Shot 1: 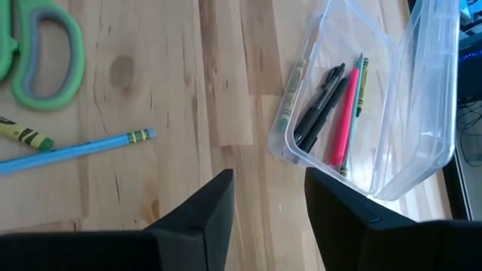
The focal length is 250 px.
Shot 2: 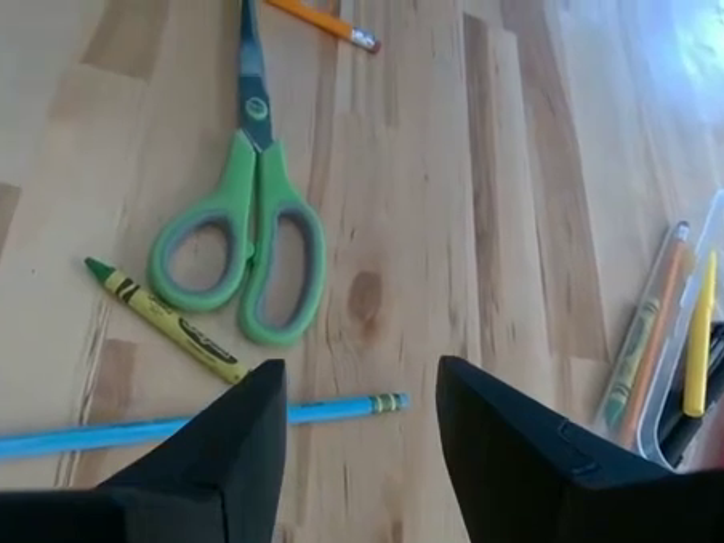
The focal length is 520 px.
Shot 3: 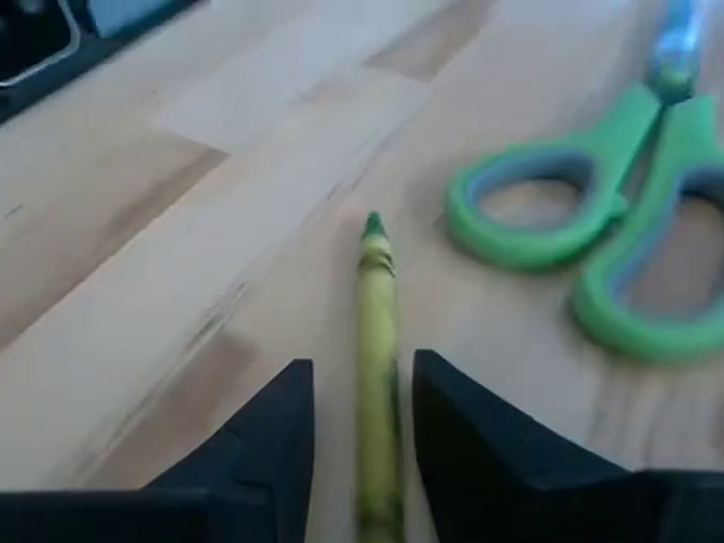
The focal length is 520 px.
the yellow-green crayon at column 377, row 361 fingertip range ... 0.5 centimeters
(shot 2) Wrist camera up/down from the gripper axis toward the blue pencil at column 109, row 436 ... down
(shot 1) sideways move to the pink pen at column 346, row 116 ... 10.9 centimeters to the right
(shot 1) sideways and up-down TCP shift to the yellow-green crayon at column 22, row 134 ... 14.3 centimeters to the left, 0.6 centimeters up
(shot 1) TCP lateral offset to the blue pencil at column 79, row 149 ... 11.9 centimeters to the left
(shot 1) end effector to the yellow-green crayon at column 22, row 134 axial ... 3.9 centimeters
